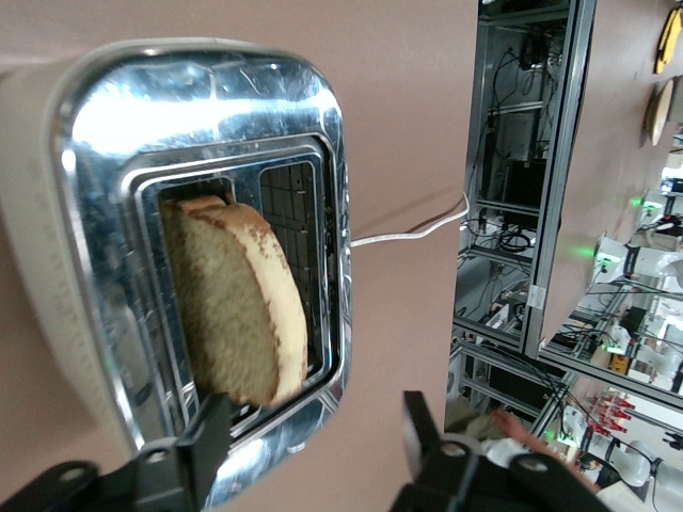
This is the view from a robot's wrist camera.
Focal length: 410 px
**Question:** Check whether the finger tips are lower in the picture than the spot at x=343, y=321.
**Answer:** yes

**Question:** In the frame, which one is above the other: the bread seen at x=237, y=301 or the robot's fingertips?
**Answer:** the bread seen at x=237, y=301

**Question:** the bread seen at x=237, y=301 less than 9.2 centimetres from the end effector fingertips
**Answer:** yes

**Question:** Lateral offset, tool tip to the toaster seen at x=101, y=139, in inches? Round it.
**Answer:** 3 inches left

